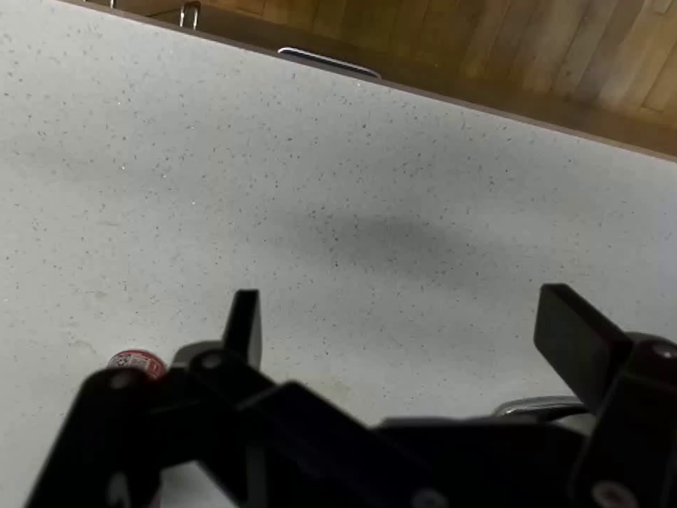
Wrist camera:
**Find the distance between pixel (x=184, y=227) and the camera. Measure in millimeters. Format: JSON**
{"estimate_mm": 420}

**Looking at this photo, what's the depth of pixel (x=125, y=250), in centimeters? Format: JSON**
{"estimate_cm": 42.5}

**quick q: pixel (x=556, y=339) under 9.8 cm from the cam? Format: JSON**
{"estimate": false}

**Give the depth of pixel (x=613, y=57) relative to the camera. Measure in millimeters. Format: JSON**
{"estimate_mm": 1211}

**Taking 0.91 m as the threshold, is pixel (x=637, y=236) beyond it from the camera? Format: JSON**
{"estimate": false}

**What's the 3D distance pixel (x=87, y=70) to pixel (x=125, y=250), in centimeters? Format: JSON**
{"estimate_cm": 14.5}

